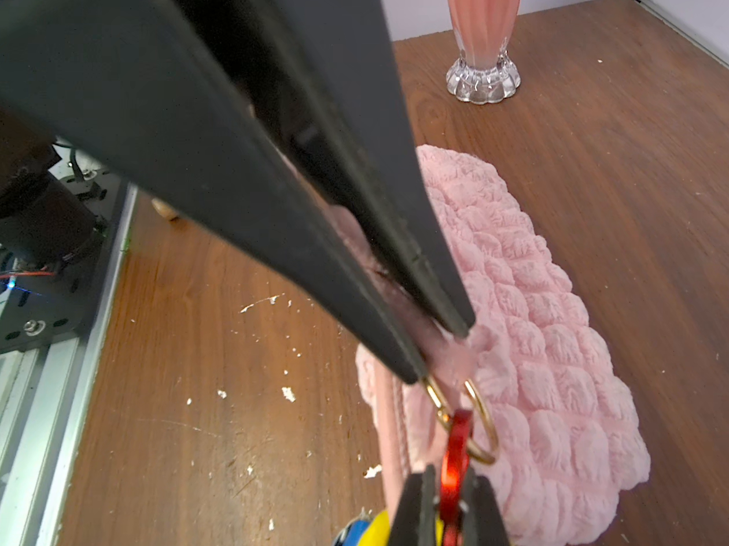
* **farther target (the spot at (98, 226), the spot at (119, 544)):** spot at (98, 226)
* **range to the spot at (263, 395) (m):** 0.31
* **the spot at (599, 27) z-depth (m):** 0.56
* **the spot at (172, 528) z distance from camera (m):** 0.27
